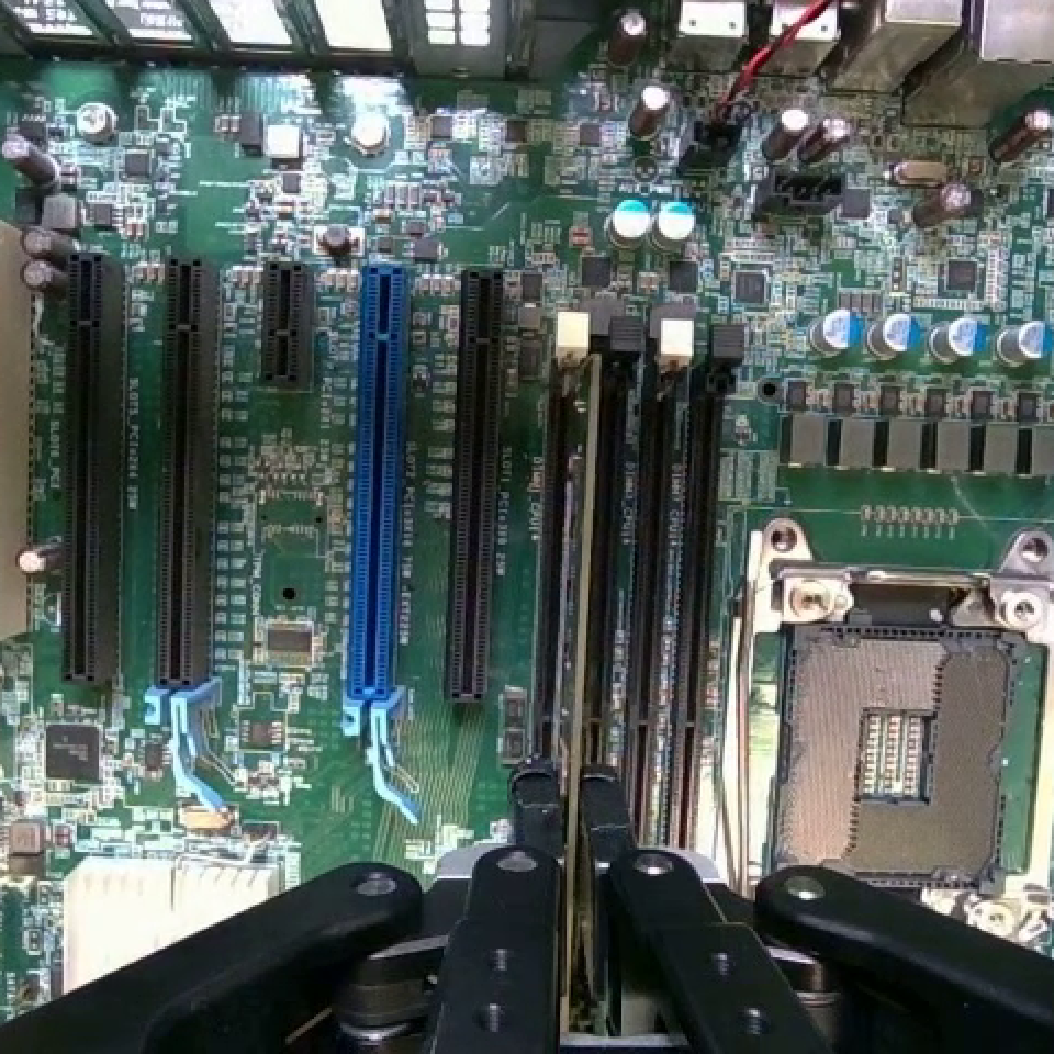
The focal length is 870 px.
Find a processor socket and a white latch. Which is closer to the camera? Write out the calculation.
Processor socket: at (894, 756), depth ≈ 19.2 cm
White latch: at (572, 334), depth ≈ 16.9 cm
Comparison: 16.9 < 19.2
Answer: white latch
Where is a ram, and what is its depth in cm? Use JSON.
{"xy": [580, 591], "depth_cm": 18.4}
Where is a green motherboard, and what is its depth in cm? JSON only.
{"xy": [295, 582], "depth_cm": 19.1}
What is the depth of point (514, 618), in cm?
19.1
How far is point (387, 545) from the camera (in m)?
0.185
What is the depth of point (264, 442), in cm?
18.9
